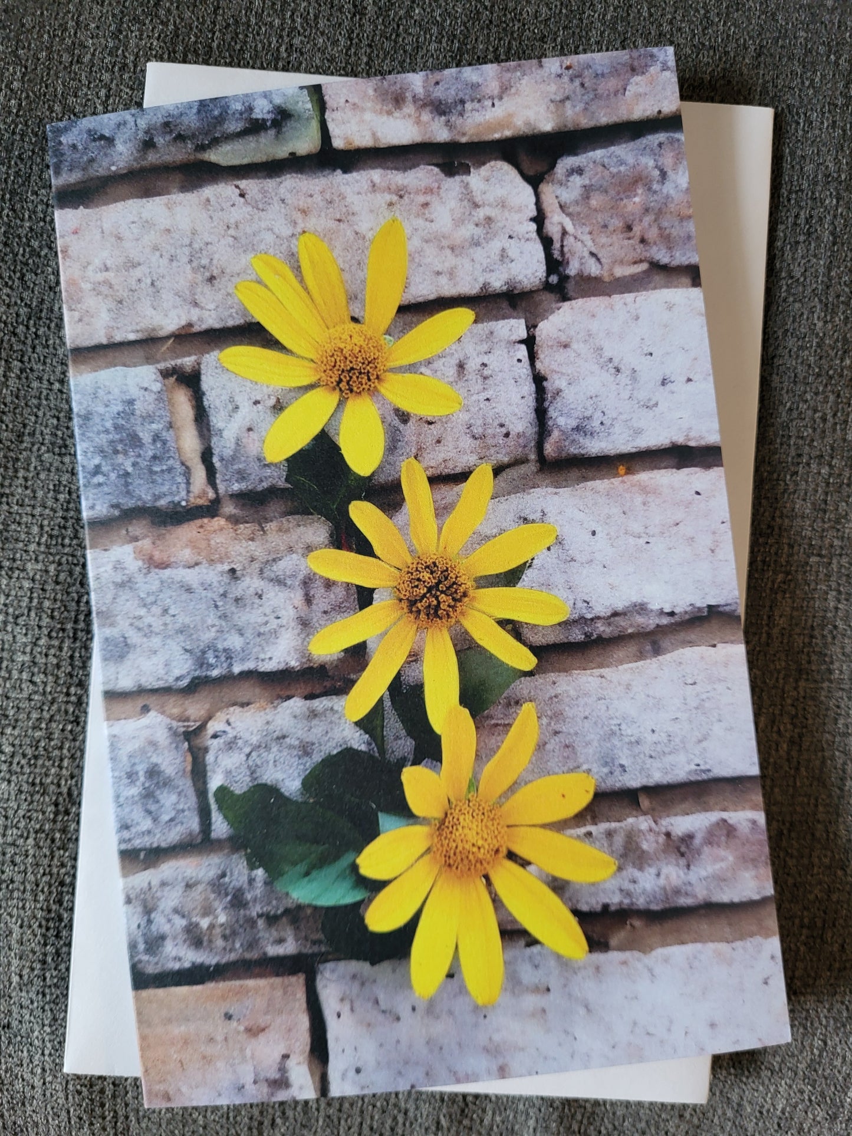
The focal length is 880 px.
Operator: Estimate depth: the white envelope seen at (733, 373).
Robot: The camera is 180 mm from the white envelope seen at (733, 373).
